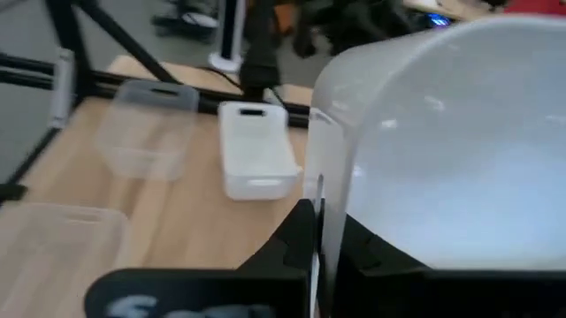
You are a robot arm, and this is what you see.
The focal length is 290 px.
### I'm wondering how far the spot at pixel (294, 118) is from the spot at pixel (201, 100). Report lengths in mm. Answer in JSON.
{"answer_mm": 224}

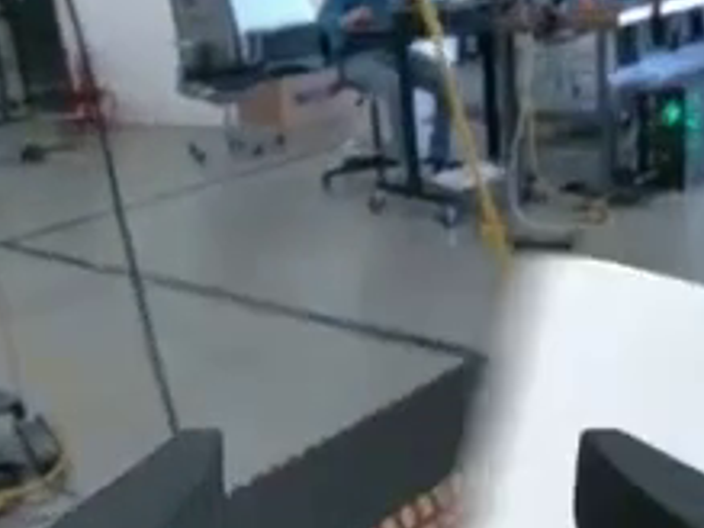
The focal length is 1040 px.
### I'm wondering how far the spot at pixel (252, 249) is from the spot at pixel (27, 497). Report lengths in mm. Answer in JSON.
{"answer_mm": 2127}

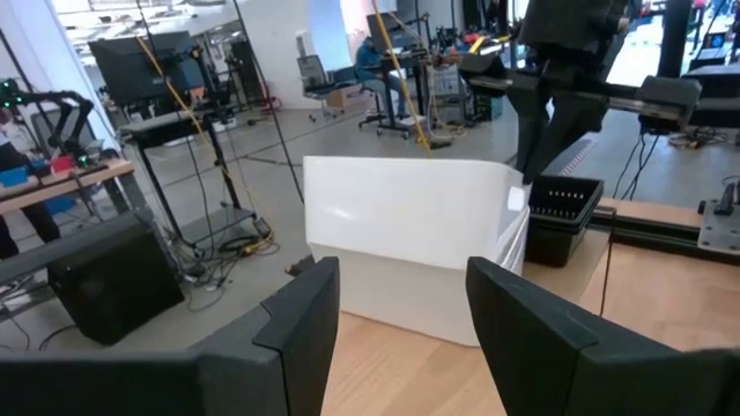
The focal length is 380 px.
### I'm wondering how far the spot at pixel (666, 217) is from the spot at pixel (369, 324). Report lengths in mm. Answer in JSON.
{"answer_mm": 636}

